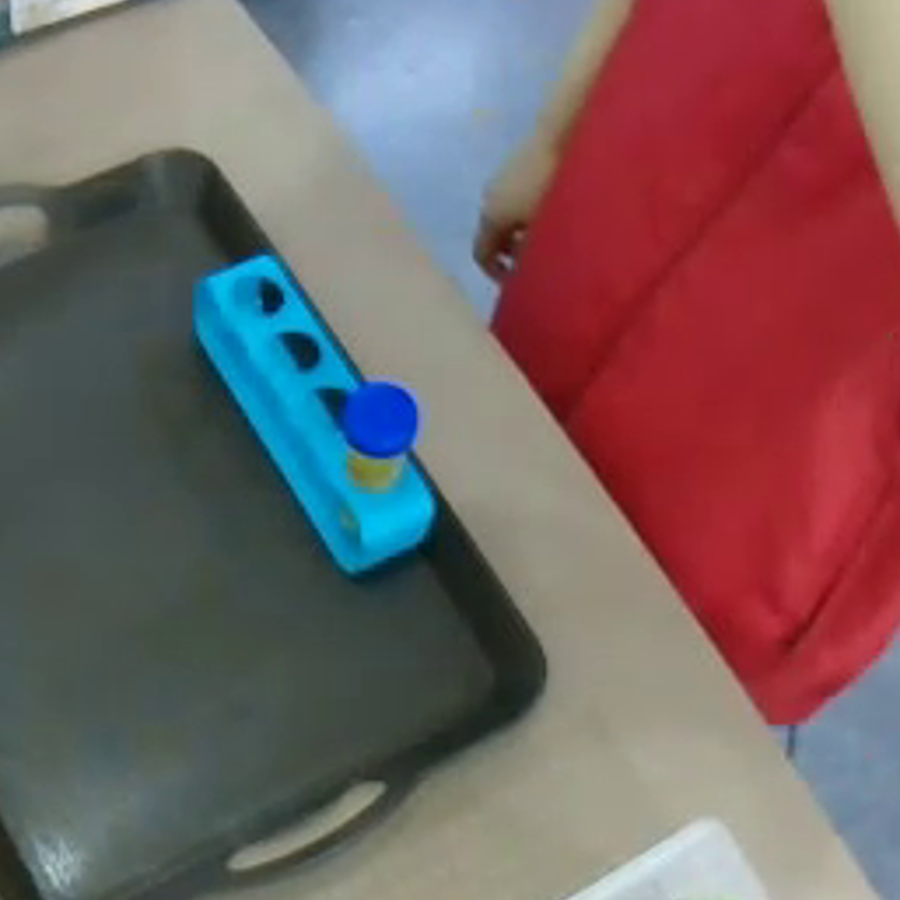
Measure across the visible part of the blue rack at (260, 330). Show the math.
Physical span ≈ 17.5 cm
Opposite edges: (225, 271), (401, 553)
Span in pixels = √((401 - 225)² + (553 - 271)²) = 332 px
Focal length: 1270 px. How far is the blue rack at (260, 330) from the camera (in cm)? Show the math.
Depth = focal length × physical span / span in pixels = 1270 × 17.5 / 332 = 66.9 cm
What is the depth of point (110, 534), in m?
0.647
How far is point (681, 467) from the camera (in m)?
0.650
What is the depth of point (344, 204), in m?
0.747
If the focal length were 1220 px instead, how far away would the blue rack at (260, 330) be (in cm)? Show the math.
Depth = focal length × physical span / span in pixels = 1220 × 17.5 / 332 = 64.3 cm
